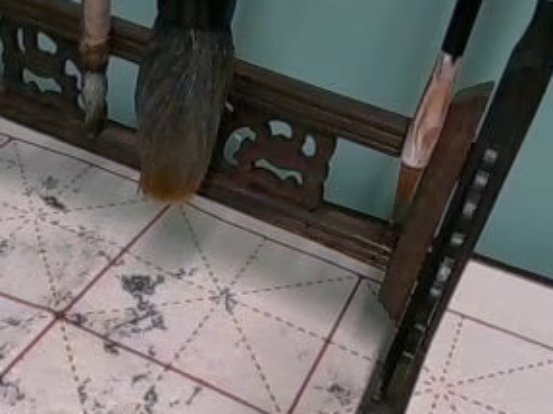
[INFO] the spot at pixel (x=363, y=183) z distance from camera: 377 mm.
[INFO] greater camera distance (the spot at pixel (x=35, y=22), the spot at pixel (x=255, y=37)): The spot at pixel (x=255, y=37).
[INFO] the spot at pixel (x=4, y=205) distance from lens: 352 mm.
